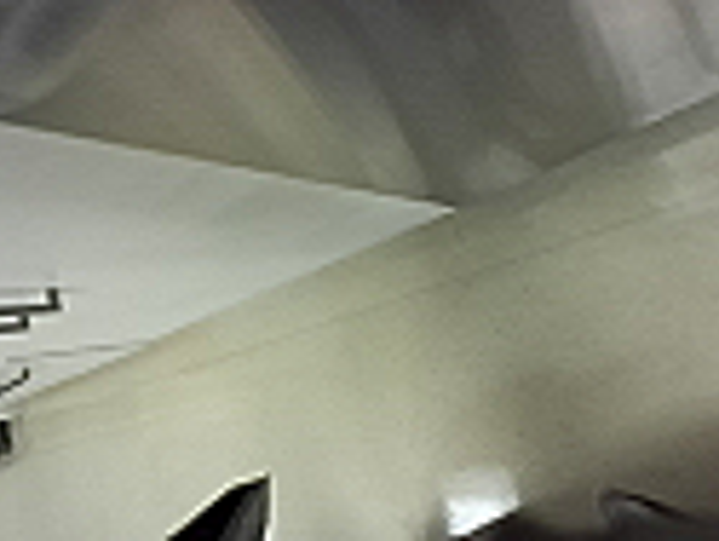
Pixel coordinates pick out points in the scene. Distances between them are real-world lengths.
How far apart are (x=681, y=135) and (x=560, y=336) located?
0.358 m

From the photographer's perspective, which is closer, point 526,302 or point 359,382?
point 526,302

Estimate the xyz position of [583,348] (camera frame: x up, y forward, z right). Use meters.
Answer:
(-0.127, 0.842, 0.366)

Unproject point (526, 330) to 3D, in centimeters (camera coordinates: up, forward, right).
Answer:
(-10.5, 89.9, 29.0)

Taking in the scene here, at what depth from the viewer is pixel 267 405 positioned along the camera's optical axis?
1307 millimetres

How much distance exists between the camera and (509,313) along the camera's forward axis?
3.014ft

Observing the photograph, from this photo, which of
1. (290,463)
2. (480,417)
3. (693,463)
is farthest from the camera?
(290,463)

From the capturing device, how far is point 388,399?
1.074 metres

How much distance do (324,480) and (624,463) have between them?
0.644 meters

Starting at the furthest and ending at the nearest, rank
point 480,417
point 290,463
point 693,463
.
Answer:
point 290,463, point 480,417, point 693,463

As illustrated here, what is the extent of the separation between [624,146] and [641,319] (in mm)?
272

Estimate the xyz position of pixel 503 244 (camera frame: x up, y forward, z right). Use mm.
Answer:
(47, 928, 258)

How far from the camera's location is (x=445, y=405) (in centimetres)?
99.1

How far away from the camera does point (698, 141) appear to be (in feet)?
2.476

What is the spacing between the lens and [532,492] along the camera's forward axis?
885 millimetres

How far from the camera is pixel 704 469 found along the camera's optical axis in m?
0.732

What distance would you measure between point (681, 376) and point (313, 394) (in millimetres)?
746

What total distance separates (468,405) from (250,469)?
0.664 metres

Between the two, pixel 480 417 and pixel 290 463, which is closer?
pixel 480 417

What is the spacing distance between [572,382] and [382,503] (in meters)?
0.480

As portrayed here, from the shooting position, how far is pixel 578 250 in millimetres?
851

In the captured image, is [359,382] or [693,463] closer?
[693,463]

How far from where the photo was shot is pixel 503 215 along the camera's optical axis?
3.050 feet
